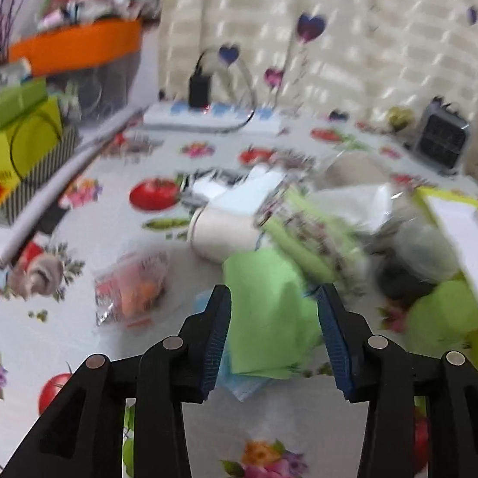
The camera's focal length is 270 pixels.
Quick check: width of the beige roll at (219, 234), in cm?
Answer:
4.3 cm
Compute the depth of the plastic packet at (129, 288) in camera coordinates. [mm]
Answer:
180 mm
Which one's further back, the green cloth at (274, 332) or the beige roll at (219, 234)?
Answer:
The beige roll
